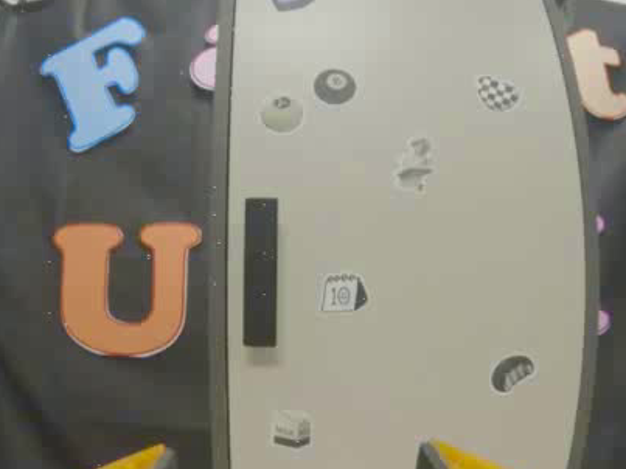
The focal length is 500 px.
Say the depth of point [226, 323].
Around 471 millimeters

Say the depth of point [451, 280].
Around 469 millimeters

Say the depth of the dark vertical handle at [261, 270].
Around 468 millimeters

